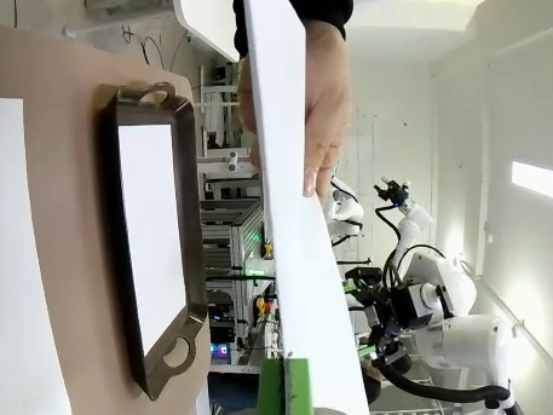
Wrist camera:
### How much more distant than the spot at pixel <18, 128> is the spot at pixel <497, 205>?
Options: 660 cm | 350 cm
350 cm

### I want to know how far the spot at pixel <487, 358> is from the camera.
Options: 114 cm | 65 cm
65 cm

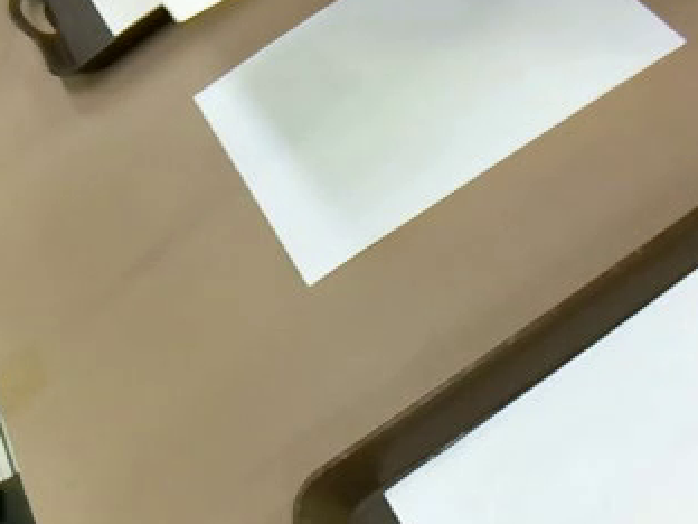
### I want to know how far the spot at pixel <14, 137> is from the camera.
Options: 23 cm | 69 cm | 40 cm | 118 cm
69 cm

